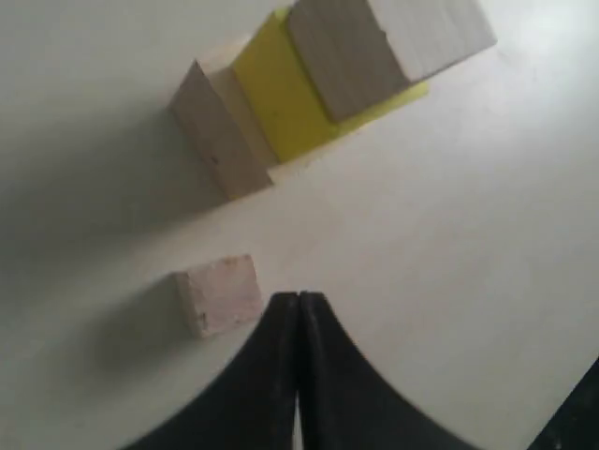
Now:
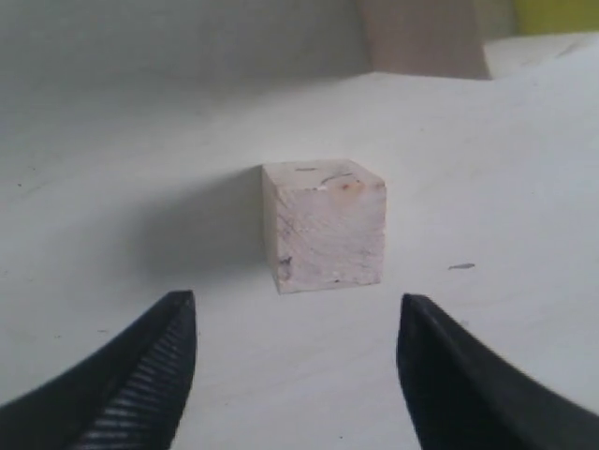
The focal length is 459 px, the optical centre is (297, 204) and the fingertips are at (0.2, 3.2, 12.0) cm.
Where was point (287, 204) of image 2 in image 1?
[195, 280]
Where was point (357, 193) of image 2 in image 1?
[235, 264]
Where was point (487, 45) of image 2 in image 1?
[268, 169]
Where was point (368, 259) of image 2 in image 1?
[253, 303]
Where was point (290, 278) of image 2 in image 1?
[208, 326]
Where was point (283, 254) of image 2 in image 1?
[199, 312]
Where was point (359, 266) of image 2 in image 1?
[249, 309]
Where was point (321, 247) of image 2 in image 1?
[222, 302]
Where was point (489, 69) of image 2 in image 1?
[271, 179]
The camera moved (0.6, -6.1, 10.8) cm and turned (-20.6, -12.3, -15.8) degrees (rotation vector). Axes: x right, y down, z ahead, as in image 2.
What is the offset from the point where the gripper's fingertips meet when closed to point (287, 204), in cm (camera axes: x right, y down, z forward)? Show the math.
Same point in image 1: (195, 280)
Lens distortion: small
With the camera's turn undone = (195, 280) rotated by (20.6, 12.3, 15.8) degrees = (301, 98)
Parallax in y = 98 - 204 = -106 px
Pixels from centre = 98 - 204 = -106 px
Depth = (focal length * move down - pixels from centre * move ahead) / parallax = (459 * (-6.1) - (-106) * 10.8) / (-106) = (-2799.9 - (-1144.8)) / (-106) = -1655.1 / (-106) = 15.6 cm
Right of the camera = (x - centre x) * depth / focal length = (287 - 297) * 15.6 / 459 = -0.3 cm
Down from the camera = (y - centre y) * depth / focal length = (204 - 204) * 15.6 / 459 = 0.0 cm
From the fingertips = (right, down, depth) - fingertips = (-0.3, 0.0, 15.6) - (0.2, 3.2, 12.0) = (-0.5, -3.2, 3.6) cm
Would closing now pinch that exact spot? no
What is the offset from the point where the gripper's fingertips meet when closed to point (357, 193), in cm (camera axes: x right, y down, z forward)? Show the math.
Same point in image 1: (235, 264)
Lens distortion: small
With the camera's turn undone = (235, 264) rotated by (20.6, 12.3, 15.8) degrees = (343, 93)
Parallax in y = 93 - 193 = -100 px
Pixels from centre = 93 - 204 = -111 px
Depth = (focal length * move down - pixels from centre * move ahead) / parallax = (459 * (-6.1) - (-111) * 10.8) / (-100) = (-2799.9 - (-1198.8)) / (-100) = -1601.1 / (-100) = 16.0 cm
Right of the camera = (x - centre x) * depth / focal length = (357 - 297) * 16.0 / 459 = 2.1 cm
Down from the camera = (y - centre y) * depth / focal length = (193 - 204) * 16.0 / 459 = -0.4 cm
From the fingertips = (right, down, depth) - fingertips = (2.1, -0.4, 16.0) - (0.2, 3.2, 12.0) = (1.9, -3.6, 4.0) cm
Would closing now pinch that exact spot? no
